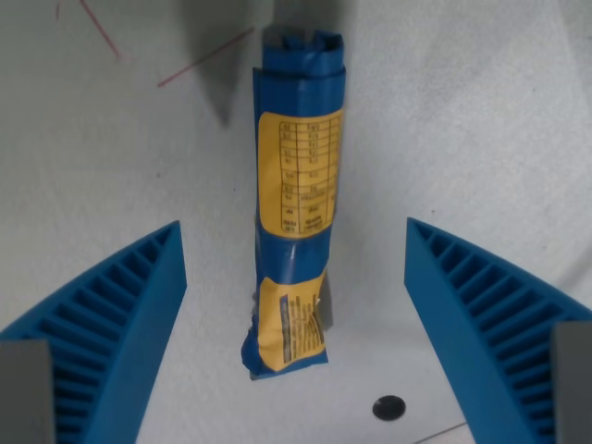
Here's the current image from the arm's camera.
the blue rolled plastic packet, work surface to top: 4 centimetres
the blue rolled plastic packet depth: 20 centimetres
